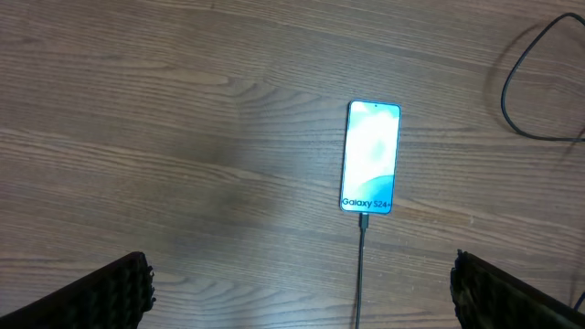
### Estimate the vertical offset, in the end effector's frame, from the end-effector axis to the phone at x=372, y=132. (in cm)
7.2 cm down

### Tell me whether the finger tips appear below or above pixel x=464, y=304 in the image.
above

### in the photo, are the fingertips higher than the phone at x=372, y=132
no

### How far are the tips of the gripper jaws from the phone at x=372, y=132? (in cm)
35.4 cm

